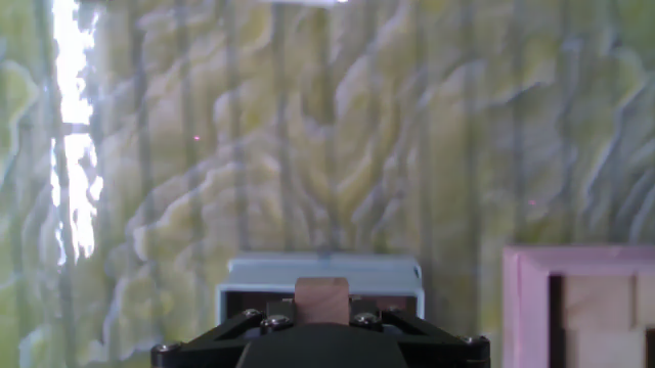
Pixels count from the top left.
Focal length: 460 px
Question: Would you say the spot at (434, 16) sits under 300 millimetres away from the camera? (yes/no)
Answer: no

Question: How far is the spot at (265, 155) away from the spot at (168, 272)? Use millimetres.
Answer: 134 millimetres

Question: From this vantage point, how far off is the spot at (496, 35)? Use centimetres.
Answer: 38.5 centimetres

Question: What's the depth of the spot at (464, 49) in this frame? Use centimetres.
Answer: 38.6 centimetres

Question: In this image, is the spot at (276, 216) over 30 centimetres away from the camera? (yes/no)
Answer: yes

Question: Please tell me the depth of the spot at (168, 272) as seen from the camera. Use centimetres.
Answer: 40.7 centimetres

